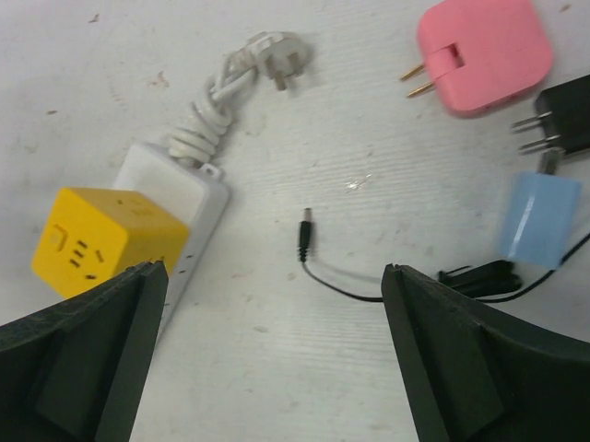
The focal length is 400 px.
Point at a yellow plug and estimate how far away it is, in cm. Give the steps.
Position in the image: (109, 230)
Edges: (40, 241), (182, 248)
Size in the image = √((182 - 40)² + (248 - 241)²) = 142 px
Real size ≈ 8.4 cm
Depth = focal length · real size / size in the image = 400 · 8.4 / 142 = 23.7 cm
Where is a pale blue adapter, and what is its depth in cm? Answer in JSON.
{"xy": [546, 195], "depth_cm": 18.4}
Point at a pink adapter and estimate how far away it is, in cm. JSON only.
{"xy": [486, 50], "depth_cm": 21.4}
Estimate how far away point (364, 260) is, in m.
0.255
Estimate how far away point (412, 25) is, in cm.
24.4
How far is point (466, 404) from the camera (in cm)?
8.4
